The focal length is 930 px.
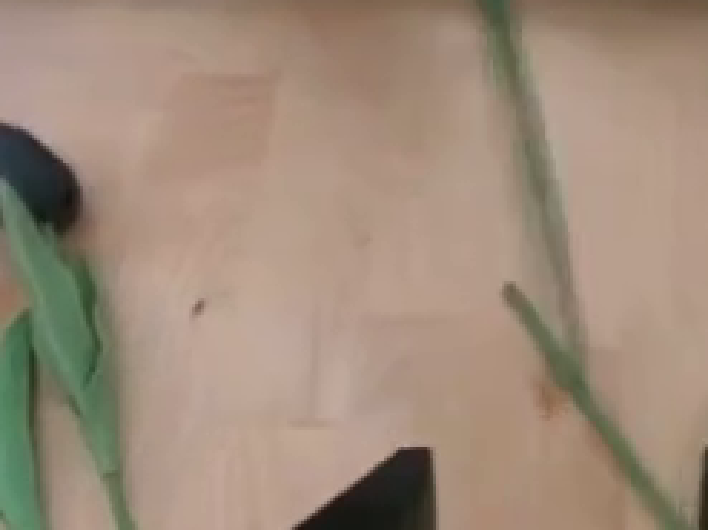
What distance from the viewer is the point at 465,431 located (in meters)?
0.312

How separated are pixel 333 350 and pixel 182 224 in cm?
8.6

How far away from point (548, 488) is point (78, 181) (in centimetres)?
22.8

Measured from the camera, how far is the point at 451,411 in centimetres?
31.7

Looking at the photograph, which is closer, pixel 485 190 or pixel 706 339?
pixel 706 339

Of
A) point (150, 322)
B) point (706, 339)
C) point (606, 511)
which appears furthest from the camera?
point (150, 322)

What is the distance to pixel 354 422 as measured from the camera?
12.53 inches

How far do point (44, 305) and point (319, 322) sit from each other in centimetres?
9.5

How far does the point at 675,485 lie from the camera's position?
0.290 m

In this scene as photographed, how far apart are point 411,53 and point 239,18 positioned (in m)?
0.084

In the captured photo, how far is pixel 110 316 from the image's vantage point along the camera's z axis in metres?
0.357

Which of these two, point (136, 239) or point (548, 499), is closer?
point (548, 499)

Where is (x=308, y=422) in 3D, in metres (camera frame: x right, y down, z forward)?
(-0.015, 0.054, 0.320)

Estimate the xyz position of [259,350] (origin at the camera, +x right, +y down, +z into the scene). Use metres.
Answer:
(-0.033, 0.031, 0.340)

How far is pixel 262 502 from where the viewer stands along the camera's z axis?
0.305 meters

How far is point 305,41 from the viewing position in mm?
438

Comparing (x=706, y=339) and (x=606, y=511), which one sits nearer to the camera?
(x=606, y=511)

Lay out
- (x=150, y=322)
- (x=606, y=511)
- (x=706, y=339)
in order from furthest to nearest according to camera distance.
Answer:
(x=150, y=322), (x=706, y=339), (x=606, y=511)

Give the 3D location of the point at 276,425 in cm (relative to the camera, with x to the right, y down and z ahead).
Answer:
(-2.6, 5.5, 32.1)

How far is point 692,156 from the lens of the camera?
37.5 cm

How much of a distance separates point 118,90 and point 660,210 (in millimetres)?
239

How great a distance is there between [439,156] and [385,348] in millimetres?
95

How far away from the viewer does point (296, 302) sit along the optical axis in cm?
35.1
